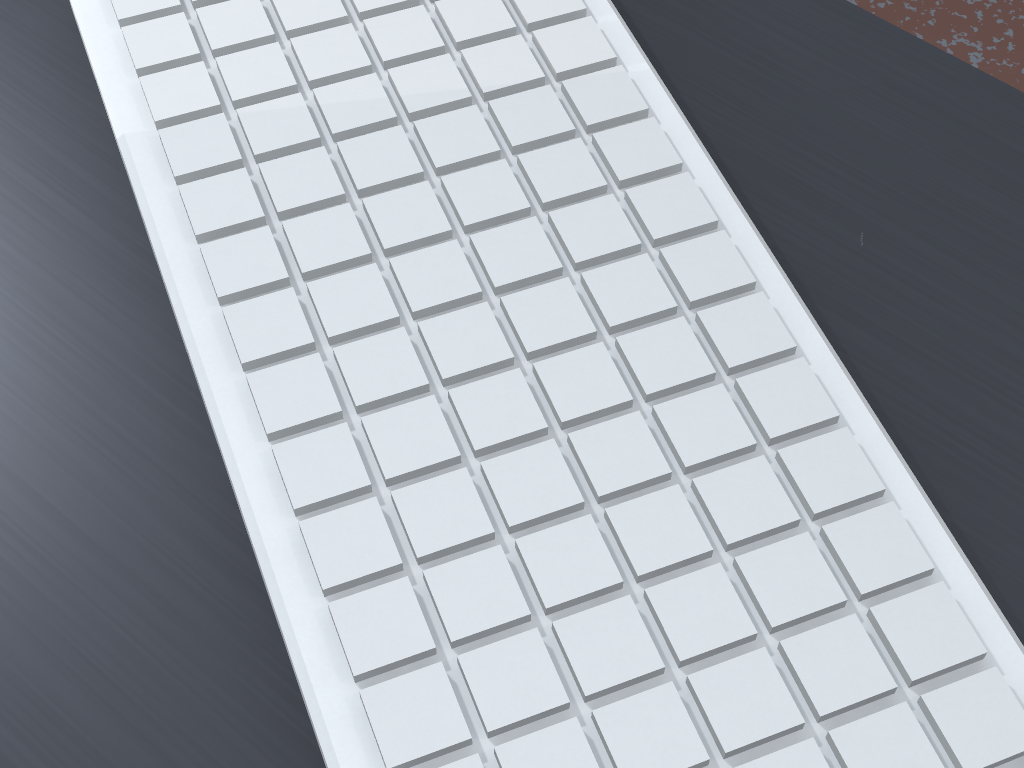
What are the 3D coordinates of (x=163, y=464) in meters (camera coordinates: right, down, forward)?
(-0.074, 0.017, 0.326)

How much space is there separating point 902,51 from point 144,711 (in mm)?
254

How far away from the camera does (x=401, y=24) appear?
38.2 centimetres

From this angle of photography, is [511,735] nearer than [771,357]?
Yes

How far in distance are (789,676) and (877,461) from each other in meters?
0.05

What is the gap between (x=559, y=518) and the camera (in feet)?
0.99

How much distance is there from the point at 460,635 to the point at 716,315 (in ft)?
0.30

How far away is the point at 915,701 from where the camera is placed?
281mm

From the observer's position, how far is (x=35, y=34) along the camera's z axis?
15.88 inches

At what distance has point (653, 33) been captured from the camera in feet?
1.33

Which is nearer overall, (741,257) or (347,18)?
(741,257)

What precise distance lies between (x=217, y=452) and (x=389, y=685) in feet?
0.25

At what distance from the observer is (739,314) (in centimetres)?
32.9

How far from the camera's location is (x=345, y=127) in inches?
14.21

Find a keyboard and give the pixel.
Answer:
(533, 403)

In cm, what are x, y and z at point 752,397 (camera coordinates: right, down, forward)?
(5.0, 0.3, 31.7)

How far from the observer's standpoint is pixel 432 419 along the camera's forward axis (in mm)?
313

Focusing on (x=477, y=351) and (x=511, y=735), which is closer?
(x=511, y=735)
